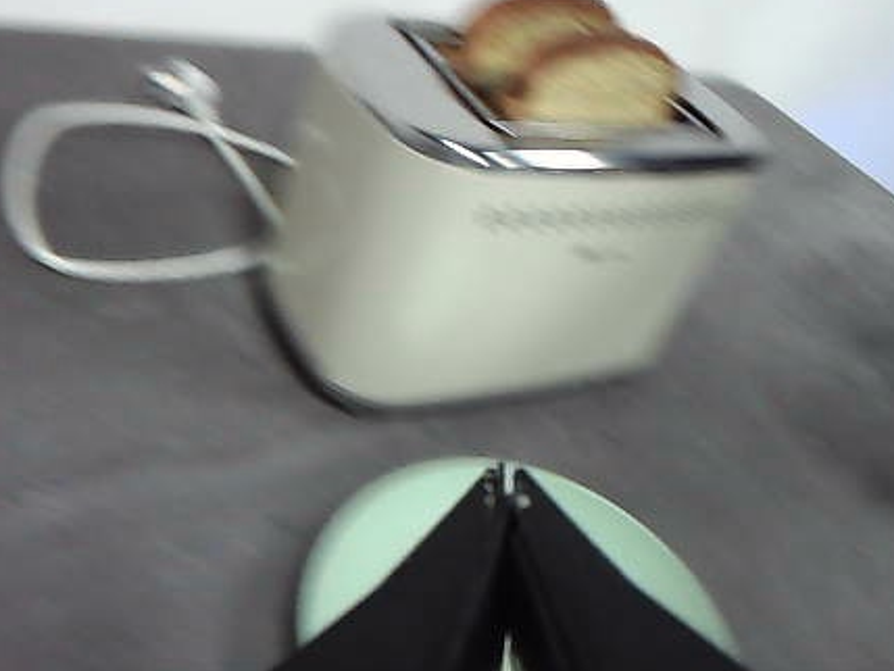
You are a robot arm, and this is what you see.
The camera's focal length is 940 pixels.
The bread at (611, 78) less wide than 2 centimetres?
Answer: No
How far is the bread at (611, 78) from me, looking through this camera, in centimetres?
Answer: 46.7 centimetres
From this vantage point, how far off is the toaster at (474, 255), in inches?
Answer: 17.9 inches
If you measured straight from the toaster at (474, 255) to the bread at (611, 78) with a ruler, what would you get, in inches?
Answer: 4.4 inches
